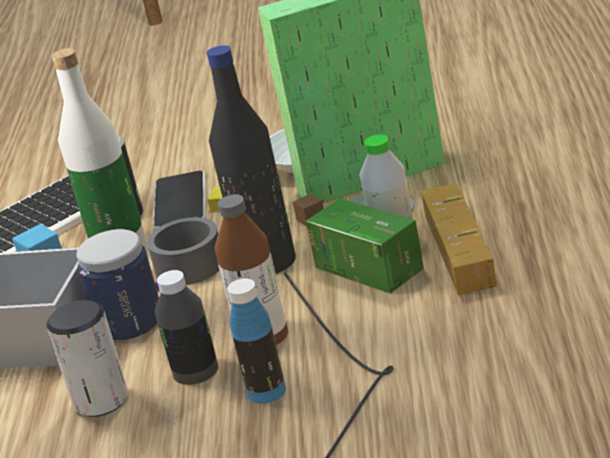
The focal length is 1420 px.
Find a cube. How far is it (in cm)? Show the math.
Pixel: (307, 207)
Edge pixels: (296, 218), (315, 197)
Apparent size = √((315 - 296)² + (218 - 197)²) = 28 px
True size ≈ 3.9 cm
Distance = focal length × true size / apparent size = 1420 × 3.9 / 28 = 197.8 cm
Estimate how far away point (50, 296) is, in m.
1.853
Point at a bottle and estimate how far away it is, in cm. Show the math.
Pixel: (184, 331)
Edge pixels: (168, 272), (198, 383)
Apparent size = √((198 - 168)² + (383 - 272)²) = 115 px
True size ≈ 13.7 cm
Distance = focal length × true size / apparent size = 1420 × 13.7 / 115 = 169.2 cm
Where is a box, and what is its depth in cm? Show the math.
Pixel: (365, 244)
Edge pixels: (307, 228), (422, 262)
Apparent size = √((422 - 307)² + (262 - 228)²) = 120 px
True size ≈ 15.1 cm
Distance = focal length × true size / apparent size = 1420 × 15.1 / 120 = 178.7 cm
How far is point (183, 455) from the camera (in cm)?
153.9
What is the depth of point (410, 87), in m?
1.941
